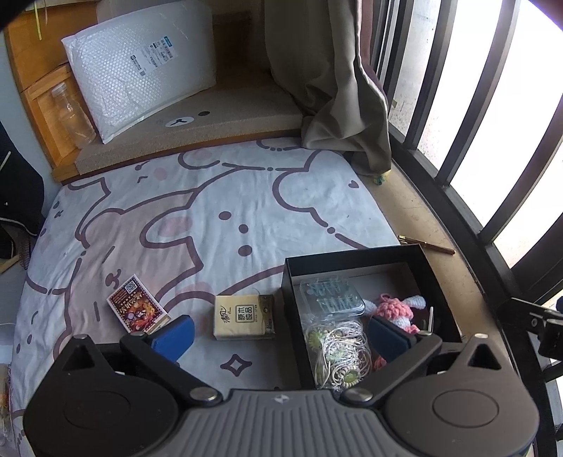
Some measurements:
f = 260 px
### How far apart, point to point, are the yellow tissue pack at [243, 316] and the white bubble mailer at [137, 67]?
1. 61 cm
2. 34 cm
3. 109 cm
1.

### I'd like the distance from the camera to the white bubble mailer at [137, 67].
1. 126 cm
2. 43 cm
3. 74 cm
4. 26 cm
2.

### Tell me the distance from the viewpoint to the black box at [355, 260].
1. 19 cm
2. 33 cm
2.

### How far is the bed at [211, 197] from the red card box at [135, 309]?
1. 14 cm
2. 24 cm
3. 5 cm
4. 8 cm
2.

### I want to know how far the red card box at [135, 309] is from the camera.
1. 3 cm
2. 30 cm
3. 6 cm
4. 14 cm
2.

